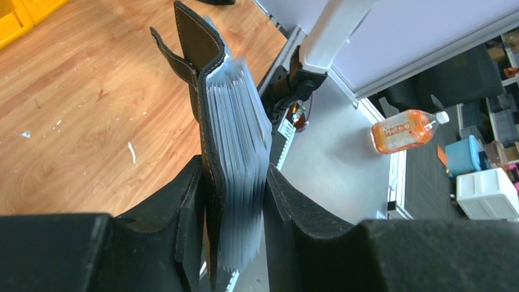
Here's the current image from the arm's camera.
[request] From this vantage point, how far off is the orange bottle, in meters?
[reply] 0.841 m.
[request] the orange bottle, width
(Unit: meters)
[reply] 0.105 m.
